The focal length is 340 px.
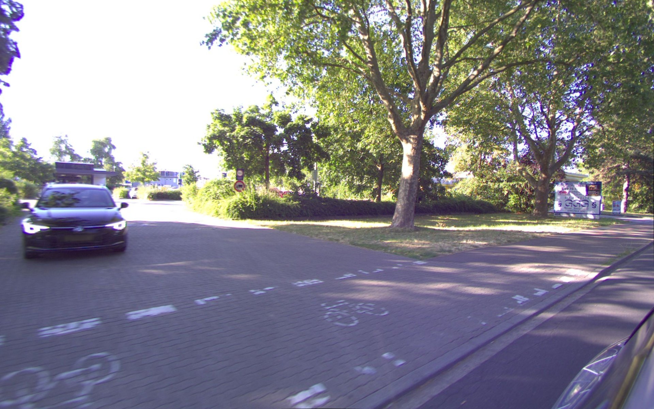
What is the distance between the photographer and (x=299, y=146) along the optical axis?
1841 cm

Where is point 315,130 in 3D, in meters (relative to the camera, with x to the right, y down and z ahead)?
(-0.42, -3.91, 19.57)

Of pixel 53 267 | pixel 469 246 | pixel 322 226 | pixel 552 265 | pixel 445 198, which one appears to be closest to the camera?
pixel 53 267

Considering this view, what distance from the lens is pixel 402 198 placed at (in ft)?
47.4

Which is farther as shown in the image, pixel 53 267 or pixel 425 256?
pixel 425 256

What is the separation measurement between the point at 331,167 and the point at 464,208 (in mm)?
13062

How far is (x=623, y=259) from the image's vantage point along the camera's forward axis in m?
8.72

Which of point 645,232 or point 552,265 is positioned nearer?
point 552,265

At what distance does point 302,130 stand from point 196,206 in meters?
7.67

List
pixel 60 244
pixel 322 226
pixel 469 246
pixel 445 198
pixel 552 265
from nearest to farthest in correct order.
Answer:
pixel 60 244 → pixel 552 265 → pixel 469 246 → pixel 322 226 → pixel 445 198

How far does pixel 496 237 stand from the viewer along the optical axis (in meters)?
11.8

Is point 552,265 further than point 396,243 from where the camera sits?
No

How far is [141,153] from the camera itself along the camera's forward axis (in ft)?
161

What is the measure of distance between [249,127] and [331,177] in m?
8.99

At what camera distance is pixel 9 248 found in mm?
7456

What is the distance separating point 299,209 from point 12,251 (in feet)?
42.3

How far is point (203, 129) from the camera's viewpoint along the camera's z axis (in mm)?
18435

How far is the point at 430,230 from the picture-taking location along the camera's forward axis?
1360 centimetres

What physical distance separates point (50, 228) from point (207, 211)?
40.8 feet

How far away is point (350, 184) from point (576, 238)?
1376 centimetres

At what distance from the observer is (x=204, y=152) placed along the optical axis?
1946 centimetres

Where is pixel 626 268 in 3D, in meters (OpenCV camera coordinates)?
(6.87, 1.48, 7.65)

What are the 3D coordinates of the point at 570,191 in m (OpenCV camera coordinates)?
(20.30, -0.74, 27.73)
